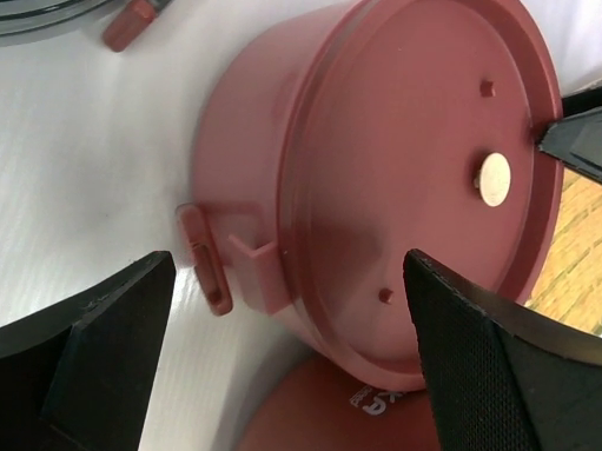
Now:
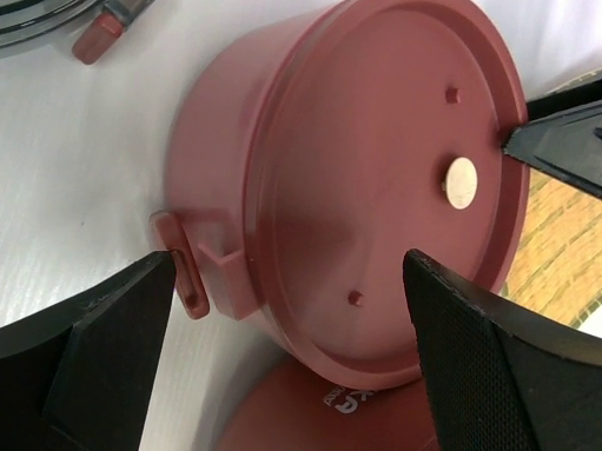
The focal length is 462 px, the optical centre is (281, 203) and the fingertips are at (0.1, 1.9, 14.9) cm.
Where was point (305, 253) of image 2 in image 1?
[339, 247]
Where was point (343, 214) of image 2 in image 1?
[376, 210]
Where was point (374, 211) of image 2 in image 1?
[406, 205]
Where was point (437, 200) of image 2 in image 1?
[470, 197]
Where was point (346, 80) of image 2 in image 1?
[383, 69]
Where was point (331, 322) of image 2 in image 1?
[363, 319]
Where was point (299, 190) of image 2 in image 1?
[334, 181]
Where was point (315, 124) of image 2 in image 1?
[350, 113]
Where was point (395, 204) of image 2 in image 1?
[427, 198]
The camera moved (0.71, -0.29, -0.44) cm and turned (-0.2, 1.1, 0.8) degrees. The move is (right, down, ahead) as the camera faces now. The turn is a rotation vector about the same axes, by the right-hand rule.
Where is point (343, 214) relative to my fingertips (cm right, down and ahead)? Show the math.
In image 1: (376, 210)
Lens distortion: small
Without the rotation = (376, 210) rotated by (0.2, -1.1, -0.8) degrees = (367, 207)
Shift in x = 367 − 343 = 24 px
Pixels from centre = 367 − 281 = 86 px
Depth = (focal length × move right − pixels from centre × move ahead) / shift = (462 × 0.71 − 86 × (-0.44)) / 24 = (328.02 − (-37.84)) / 24 = 365.86 / 24 = 15.2 cm
Right of the camera = (x − centre x) × depth / focal length = (343 − 281) × 15.2 / 462 = 2.0 cm
Down from the camera = (y − centre y) × depth / focal length = (214 − 203) × 15.2 / 462 = 0.4 cm
From the fingertips = (right, down, depth) − fingertips = (2.0, 0.4, 15.2) − (0.1, 1.9, 14.9) = (1.9, -1.5, 0.3) cm
Is that point where the fingertips would close? maybe
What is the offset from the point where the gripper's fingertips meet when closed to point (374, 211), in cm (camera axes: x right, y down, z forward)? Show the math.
In image 1: (406, 205)
Lens distortion: small
Without the rotation = (406, 205) rotated by (0.2, -1.1, -0.8) degrees = (397, 202)
Shift in x = 397 − 374 = 23 px
Pixels from centre = 397 − 281 = 116 px
Depth = (focal length × move right − pixels from centre × move ahead) / shift = (462 × 0.71 − 116 × (-0.44)) / 23 = (328.02 − (-51.04)) / 23 = 379.06 / 23 = 16.5 cm
Right of the camera = (x − centre x) × depth / focal length = (374 − 281) × 16.5 / 462 = 3.3 cm
Down from the camera = (y − centre y) × depth / focal length = (211 − 203) × 16.5 / 462 = 0.3 cm
From the fingertips = (right, down, depth) − fingertips = (3.3, 0.3, 16.5) − (0.1, 1.9, 14.9) = (3.2, -1.6, 1.6) cm
Is that point where the fingertips would close? no
